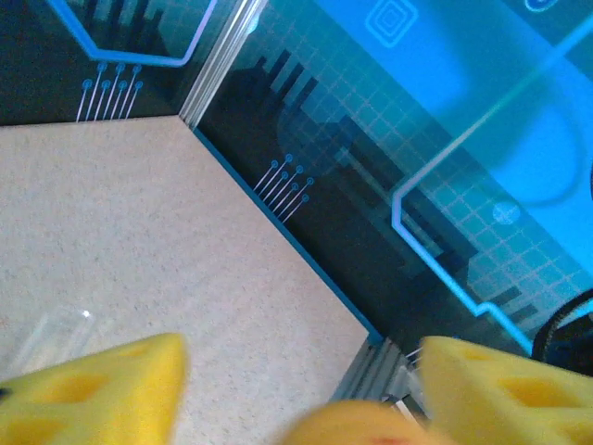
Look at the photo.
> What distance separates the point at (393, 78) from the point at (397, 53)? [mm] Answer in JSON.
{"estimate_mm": 43}
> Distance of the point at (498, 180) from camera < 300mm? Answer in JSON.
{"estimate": false}
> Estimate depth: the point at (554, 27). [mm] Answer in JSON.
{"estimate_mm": 532}
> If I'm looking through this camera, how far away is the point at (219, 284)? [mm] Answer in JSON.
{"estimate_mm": 648}
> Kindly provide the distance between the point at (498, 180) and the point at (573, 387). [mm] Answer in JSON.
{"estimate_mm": 651}
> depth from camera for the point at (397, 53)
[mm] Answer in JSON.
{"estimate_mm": 650}
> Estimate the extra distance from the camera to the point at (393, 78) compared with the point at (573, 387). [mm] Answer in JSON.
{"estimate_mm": 602}
